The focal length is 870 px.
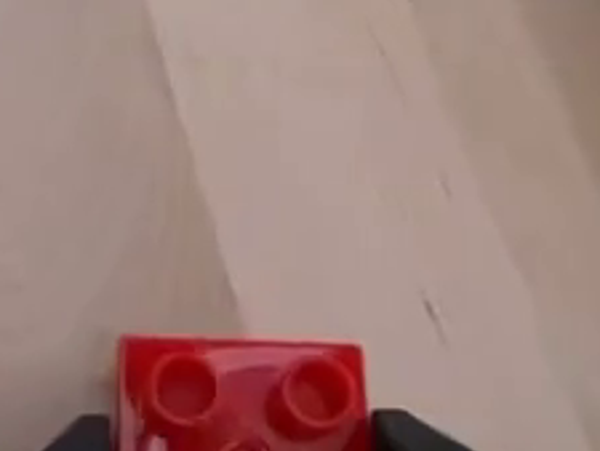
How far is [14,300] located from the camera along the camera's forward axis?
0.400 ft

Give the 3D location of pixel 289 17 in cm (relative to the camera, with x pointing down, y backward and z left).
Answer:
(-3.6, -15.7, 0.3)

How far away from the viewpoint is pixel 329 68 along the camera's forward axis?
0.505ft

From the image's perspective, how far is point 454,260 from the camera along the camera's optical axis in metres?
0.14

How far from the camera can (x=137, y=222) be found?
0.435 feet

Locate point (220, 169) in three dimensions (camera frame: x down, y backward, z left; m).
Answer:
(-0.009, -0.140, 0.013)

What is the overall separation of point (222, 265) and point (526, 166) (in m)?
0.06

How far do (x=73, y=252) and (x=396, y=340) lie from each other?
0.166ft

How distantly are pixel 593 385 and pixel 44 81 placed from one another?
0.10 metres

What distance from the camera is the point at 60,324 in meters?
0.12

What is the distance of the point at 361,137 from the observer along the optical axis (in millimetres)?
149

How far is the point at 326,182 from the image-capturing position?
0.14 meters

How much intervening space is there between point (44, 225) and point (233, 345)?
41 mm

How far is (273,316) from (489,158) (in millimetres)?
48

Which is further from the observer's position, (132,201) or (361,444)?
(132,201)

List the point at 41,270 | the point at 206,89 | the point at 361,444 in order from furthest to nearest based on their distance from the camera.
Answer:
the point at 206,89 > the point at 41,270 > the point at 361,444

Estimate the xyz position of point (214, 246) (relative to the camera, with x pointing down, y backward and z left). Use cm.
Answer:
(0.3, -13.4, 1.3)

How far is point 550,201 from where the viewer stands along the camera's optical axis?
153 mm

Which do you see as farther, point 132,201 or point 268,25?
point 268,25

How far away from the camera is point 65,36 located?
14.4 centimetres

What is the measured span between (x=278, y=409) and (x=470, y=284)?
51 millimetres

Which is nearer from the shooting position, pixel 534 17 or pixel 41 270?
pixel 41 270

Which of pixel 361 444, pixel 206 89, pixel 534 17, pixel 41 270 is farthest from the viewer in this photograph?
pixel 534 17
